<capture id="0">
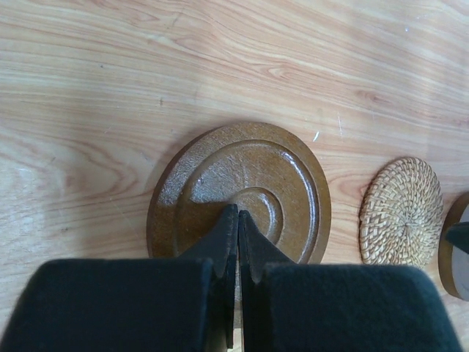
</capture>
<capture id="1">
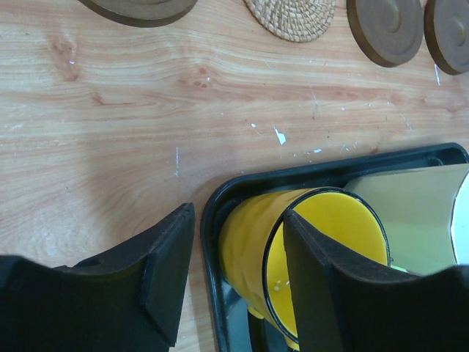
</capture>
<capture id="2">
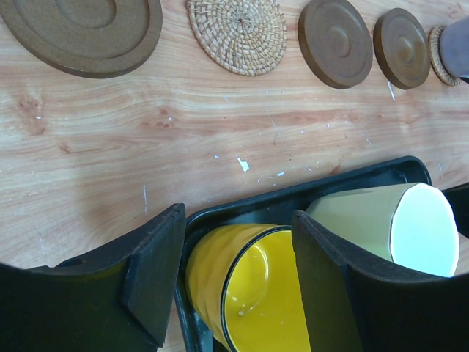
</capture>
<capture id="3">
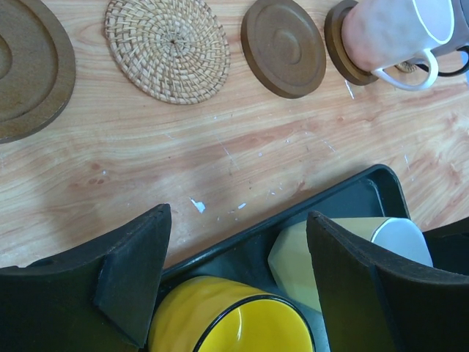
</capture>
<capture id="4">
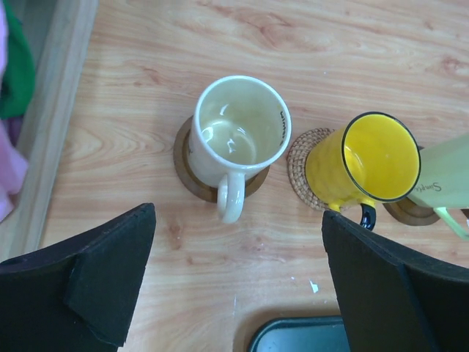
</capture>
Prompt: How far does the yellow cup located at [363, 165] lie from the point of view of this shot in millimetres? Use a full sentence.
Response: Along the camera's viewing axis, the yellow cup located at [363, 165] is 346 mm out.

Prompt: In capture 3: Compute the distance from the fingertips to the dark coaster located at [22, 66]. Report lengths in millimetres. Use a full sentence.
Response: From the fingertips, the distance to the dark coaster located at [22, 66] comes to 166 mm.

